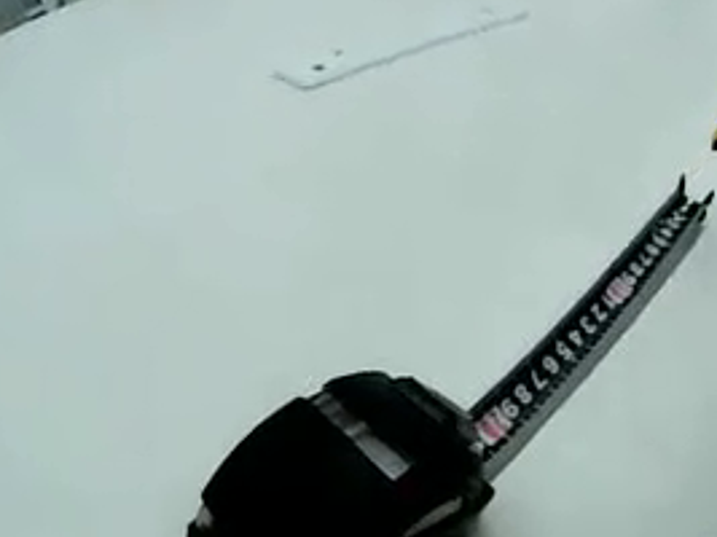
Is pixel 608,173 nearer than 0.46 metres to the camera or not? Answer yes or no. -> yes
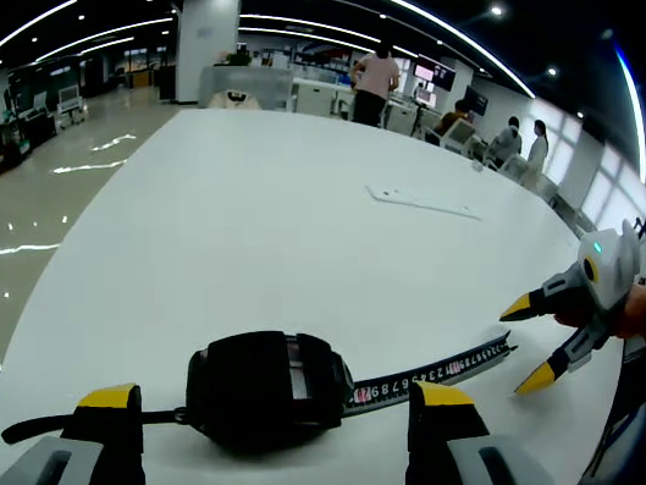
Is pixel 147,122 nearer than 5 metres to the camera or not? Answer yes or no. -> yes
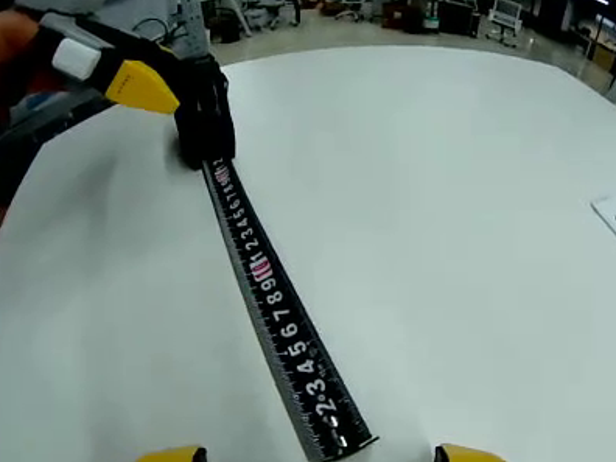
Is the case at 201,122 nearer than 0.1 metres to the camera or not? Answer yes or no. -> no
